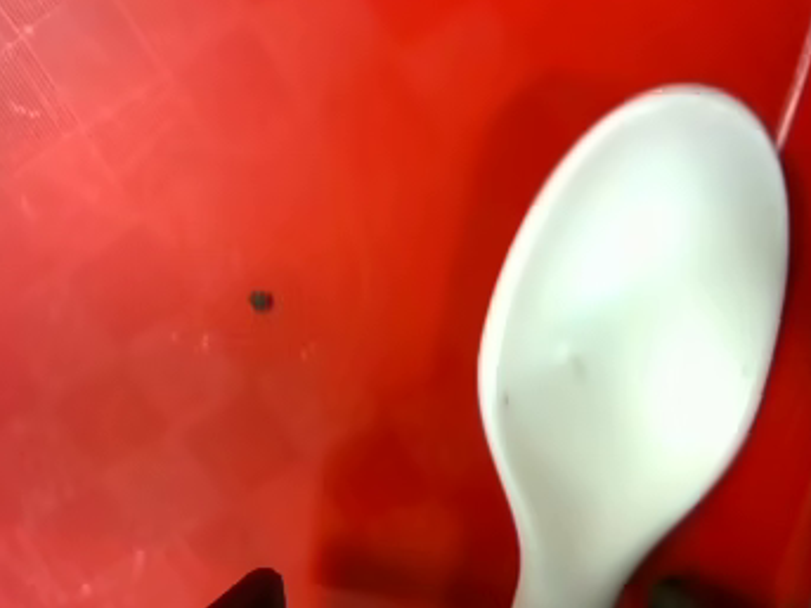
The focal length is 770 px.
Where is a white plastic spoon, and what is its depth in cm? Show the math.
Pixel: (639, 292)
Opposite edges: (481, 393), (733, 456)
Apparent span = sqrt((733 - 481)^2 + (456 - 393)^2) = 260 px
Actual span: about 2.9 cm
Depth = focal length * actual span / apparent span = 770 * 2.9 / 260 = 8.6 cm
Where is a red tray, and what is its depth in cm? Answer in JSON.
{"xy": [98, 117], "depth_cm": 8.7}
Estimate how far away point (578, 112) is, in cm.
8.5
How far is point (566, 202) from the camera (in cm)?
8.2
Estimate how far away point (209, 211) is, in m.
0.089
